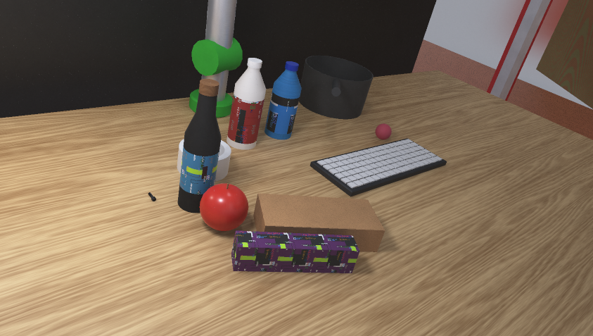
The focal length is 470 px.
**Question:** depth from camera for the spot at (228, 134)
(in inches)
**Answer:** roughly 41.6 inches

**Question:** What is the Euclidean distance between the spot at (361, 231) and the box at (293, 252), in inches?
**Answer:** roughly 5.5 inches

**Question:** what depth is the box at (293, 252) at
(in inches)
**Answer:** roughly 28.5 inches

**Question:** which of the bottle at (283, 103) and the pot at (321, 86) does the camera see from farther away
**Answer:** the pot

